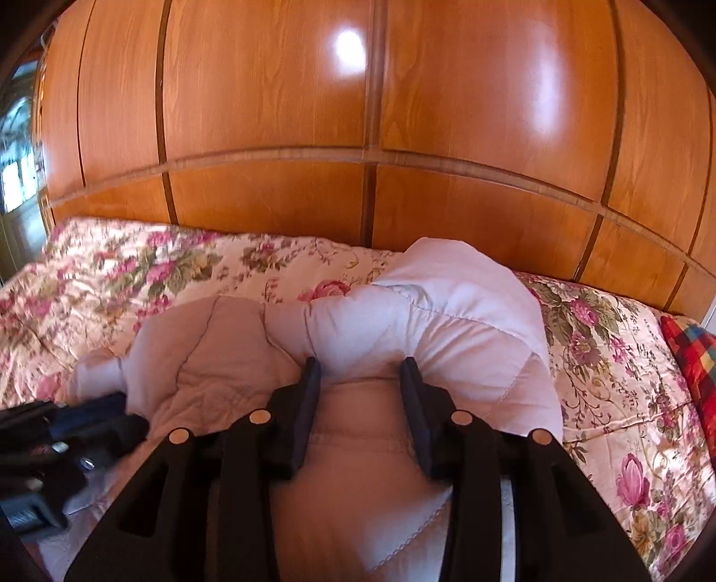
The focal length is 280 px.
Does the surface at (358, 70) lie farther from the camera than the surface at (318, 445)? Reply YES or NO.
YES.
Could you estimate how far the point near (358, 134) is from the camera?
34.6 centimeters.
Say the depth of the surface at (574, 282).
40.1 centimeters.
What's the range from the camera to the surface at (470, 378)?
10.3 centimeters.
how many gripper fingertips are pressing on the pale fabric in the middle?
Two black fingertips are pressing on it.
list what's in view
A pale quilted fabric item, floral fabric behind it, shiny wood panelling, a bit of checked cloth at the right, and black gripper parts.
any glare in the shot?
Yes, there are bright reflections on the glossy wood panels near the top.
